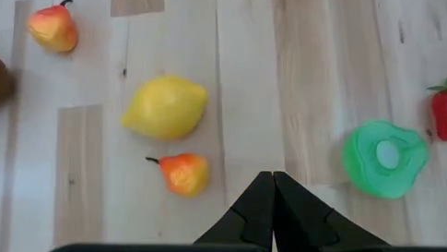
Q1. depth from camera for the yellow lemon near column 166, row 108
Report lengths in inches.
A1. Roughly 7.8 inches from the viewpoint.

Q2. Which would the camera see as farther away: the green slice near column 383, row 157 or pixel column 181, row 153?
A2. pixel column 181, row 153

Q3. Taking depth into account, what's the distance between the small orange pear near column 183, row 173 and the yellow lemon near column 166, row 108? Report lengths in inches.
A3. Around 1.7 inches.

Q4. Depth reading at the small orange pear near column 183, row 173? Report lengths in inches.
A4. 7.7 inches.

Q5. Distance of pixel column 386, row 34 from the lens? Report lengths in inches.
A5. 8.5 inches.

